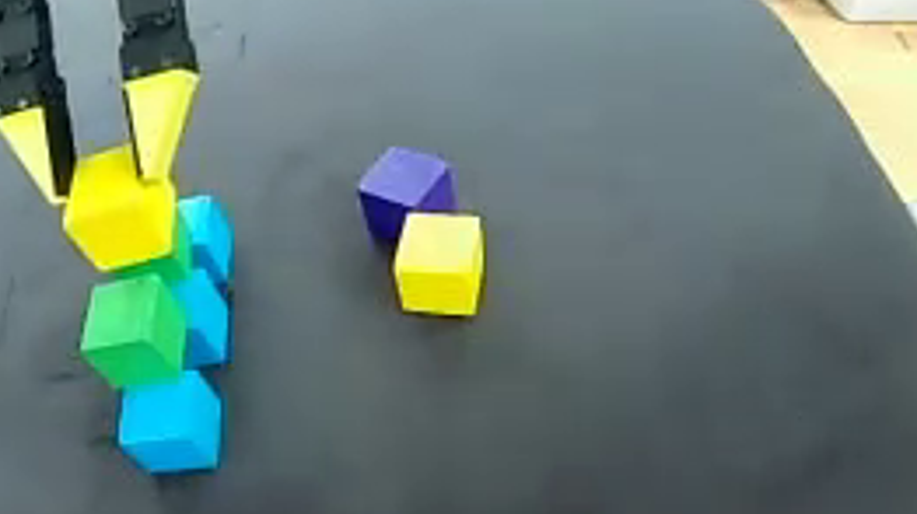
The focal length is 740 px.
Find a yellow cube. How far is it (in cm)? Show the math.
Position in the image: (439, 246)
Edge pixels: (437, 215), (437, 312)
Size in the image = 312 - 215 = 97 px
True size: about 4.0 cm
Depth = focal length * true size / size in the image = 740 * 4.0 / 97 = 30.5 cm
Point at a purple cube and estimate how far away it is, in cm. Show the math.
Position in the image: (411, 183)
Edge pixels: (364, 215), (447, 163)
Size in the image = sqrt((447 - 364)^2 + (215 - 163)^2) = 98 px
True size: about 4.3 cm
Depth = focal length * true size / size in the image = 740 * 4.3 / 98 = 32.5 cm
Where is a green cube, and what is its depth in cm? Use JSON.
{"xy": [138, 323], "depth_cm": 25.5}
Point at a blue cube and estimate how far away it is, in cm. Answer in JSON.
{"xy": [169, 421], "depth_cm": 26.6}
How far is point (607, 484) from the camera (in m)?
0.259
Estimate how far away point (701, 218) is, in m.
0.319
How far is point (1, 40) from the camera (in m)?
0.222
